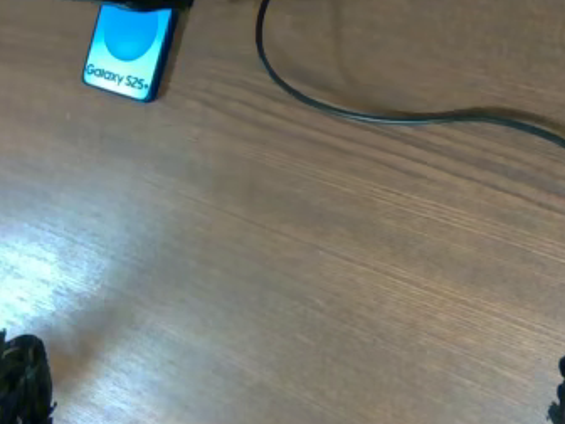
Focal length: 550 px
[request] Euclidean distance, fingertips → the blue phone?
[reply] approximately 0.397 m
